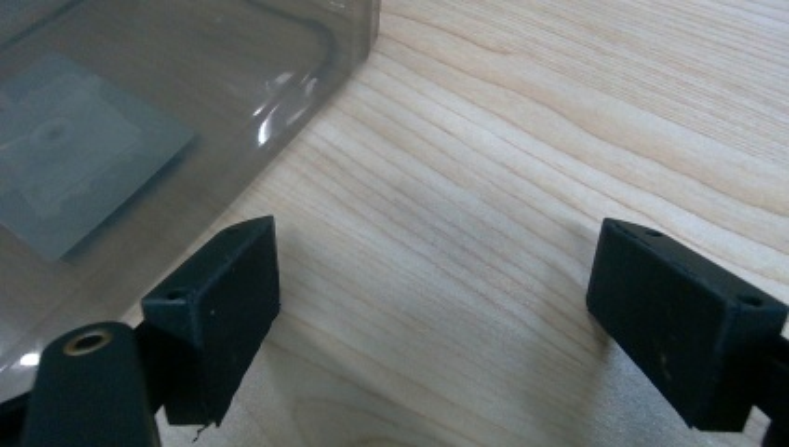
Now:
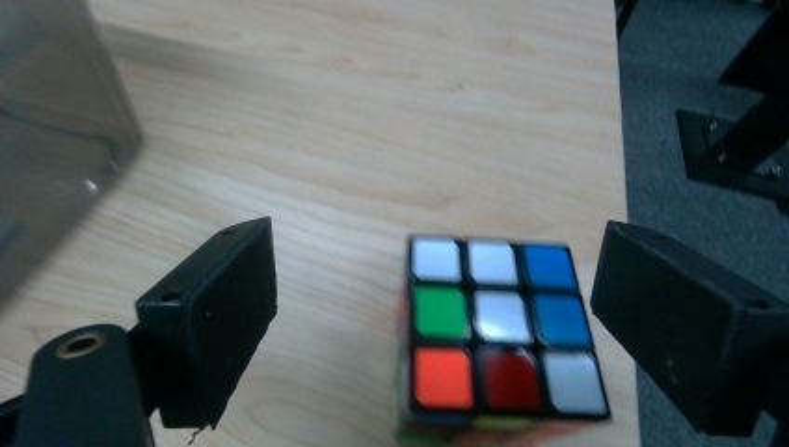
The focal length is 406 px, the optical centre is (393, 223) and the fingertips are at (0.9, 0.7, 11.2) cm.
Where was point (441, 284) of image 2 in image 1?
out of view
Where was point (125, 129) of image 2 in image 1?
[353, 17]
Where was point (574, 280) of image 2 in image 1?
out of view
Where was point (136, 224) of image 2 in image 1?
[353, 168]
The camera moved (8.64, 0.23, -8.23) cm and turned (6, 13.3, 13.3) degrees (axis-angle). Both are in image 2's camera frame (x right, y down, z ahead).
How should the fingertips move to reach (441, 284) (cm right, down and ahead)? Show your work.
Match in image 1: out of view, so can't triangulate
Depth by eye ≈ 12.7 cm
Right of the camera = (x - centre x) * depth / focal length = (441 - 393) * 12.7 / 406 = 1.5 cm
Down from the camera = (y - centre y) * depth / focal length = (284 - 223) * 12.7 / 406 = 1.9 cm
Offset = (right, down, depth) - fingertips = (1.5, 1.9, 12.7) - (0.9, 0.7, 11.2) = (0.6, 1.2, 1.5) cm
Between the fingers? maybe
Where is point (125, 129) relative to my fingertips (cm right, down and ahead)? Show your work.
Match in image 1: (353, 17)
Lens distortion: small
Corrected for the turn = (353, 17) rotated by (-6, -13.3, -13.3) degrees = (215, 82)
Parallax in x = 215 - 125 = 90 px
Pixels from centre = 215 - 393 = -178 px
Depth = (focal length * move right - pixels from centre * move ahead) / parallax = (406 * 8.64 - (-178) * (-8.23)) / 90 = (3507.84 - 1464.94) / 90 = 2042.9 / 90 = 22.7 cm
Right of the camera ≈ -15.1 cm
Down from the camera ≈ -5.3 cm
Offset = (right, down, depth) - fingertips = (-15.1, -5.3, 22.7) - (0.9, 0.7, 11.2) = (-16.0, -6.0, 11.5) cm
Between the fingers? no
